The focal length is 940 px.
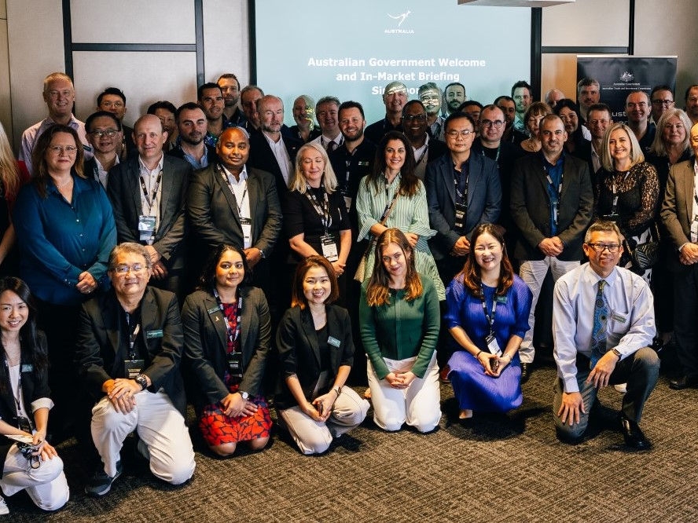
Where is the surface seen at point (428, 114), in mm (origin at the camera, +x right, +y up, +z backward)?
(573, 1056, -6741)

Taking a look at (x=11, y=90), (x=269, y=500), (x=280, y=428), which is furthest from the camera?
(x=11, y=90)

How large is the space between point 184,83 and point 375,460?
172 inches

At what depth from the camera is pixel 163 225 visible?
470 centimetres

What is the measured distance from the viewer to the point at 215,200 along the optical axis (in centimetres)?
479

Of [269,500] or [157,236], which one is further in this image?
[157,236]

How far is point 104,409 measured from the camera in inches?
154

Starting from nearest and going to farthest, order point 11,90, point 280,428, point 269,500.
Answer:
point 269,500, point 280,428, point 11,90

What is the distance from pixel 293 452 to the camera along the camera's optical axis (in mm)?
4217

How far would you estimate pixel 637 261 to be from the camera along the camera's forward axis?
4.98 meters

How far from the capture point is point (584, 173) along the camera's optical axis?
517 centimetres

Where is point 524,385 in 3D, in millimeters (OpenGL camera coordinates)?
(960, -682, -5103)

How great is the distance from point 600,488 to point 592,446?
0.48m

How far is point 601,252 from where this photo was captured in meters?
4.20

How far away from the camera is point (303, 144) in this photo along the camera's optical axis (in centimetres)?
578

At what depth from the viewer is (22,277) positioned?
442 cm

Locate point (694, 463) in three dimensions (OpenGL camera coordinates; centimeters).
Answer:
(147, -86, -392)

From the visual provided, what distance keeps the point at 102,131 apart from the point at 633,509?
3.07 meters

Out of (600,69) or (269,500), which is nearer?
(269,500)

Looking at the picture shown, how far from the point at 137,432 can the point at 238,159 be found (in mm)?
1488

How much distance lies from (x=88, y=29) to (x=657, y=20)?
5.08 meters

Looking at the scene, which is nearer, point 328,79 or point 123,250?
point 123,250

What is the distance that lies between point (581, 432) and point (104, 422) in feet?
6.76
